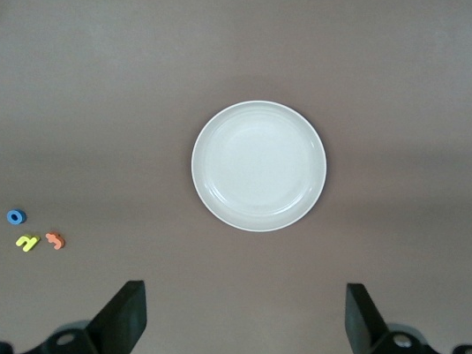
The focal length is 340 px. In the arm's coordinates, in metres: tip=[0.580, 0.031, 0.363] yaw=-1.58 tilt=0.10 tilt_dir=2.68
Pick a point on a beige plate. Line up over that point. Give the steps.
Beige plate: at (258, 165)
Where the gripper would land: (272, 156)
Error right in the picture ≈ -0.021 m
Error up in the picture ≈ -0.013 m
Picture right, in the arm's axes = (cos(yaw), sin(yaw)) = (cos(-1.58), sin(-1.58)) = (-0.009, -1.000)
Picture up, in the arm's axes = (-sin(yaw), cos(yaw)) = (1.000, -0.009)
Move = error right * picture right + error up * picture up = -0.021 * (-0.009, -1.000) + (-0.013) * (1.000, -0.009) = (-0.013, 0.021) m
Goal = tip + move = (0.580, 0.031) + (-0.013, 0.021) = (0.567, 0.052) m
Distance to move = sqrt((-0.013)^2 + 0.021^2) = 0.025 m
Lined up already (within 0.02 m)? 0.025 >= 0.02, so no
